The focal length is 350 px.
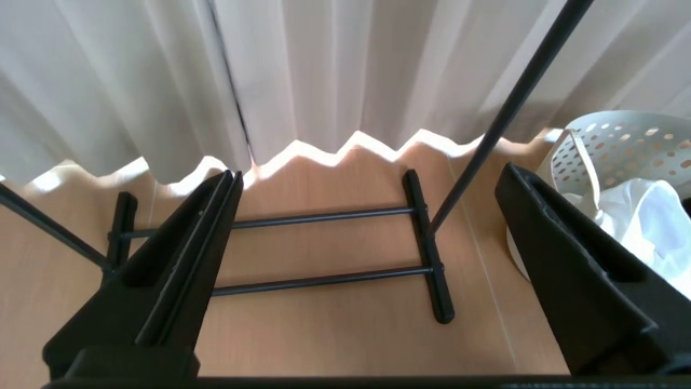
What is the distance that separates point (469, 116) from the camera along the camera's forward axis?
963 millimetres

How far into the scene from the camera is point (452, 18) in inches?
28.49

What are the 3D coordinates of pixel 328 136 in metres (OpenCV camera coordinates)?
(-0.037, -0.142, 0.924)

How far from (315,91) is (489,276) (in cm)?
60.8

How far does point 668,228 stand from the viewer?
0.551 meters

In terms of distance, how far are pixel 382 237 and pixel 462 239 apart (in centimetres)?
20.9

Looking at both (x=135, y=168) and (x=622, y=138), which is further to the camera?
(x=135, y=168)

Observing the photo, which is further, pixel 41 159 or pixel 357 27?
pixel 41 159

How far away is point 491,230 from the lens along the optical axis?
0.944 metres

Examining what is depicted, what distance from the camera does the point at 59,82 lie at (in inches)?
27.40

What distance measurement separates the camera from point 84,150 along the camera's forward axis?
0.850 meters

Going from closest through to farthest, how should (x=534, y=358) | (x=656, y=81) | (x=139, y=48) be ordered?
(x=139, y=48)
(x=534, y=358)
(x=656, y=81)

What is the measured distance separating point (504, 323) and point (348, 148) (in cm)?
60.2

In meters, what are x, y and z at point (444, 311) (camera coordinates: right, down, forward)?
(0.226, 0.269, 0.795)

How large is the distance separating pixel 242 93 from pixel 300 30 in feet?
0.576

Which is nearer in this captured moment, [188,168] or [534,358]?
[534,358]

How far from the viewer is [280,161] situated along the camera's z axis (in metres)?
1.011

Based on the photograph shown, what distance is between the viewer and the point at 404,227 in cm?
93.1

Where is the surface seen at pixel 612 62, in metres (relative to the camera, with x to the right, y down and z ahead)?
(0.650, -0.311, 0.856)

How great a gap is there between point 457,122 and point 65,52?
897 millimetres

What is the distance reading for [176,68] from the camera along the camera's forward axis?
0.704 metres

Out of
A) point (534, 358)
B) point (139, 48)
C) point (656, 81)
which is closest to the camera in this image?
point (139, 48)

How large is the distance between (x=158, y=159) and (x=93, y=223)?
0.244 meters
